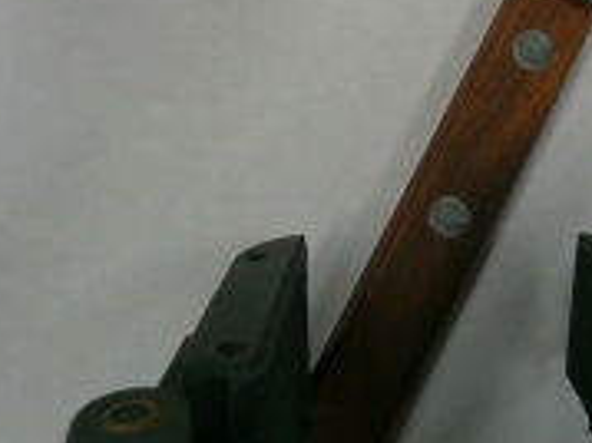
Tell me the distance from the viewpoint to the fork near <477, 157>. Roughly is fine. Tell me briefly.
Its depth is about 11 centimetres.
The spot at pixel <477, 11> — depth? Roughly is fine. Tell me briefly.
Estimated at 11 centimetres.
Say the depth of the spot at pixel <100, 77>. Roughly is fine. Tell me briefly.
Somewhere near 12 centimetres.
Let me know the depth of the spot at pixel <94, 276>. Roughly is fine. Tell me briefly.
About 12 centimetres.
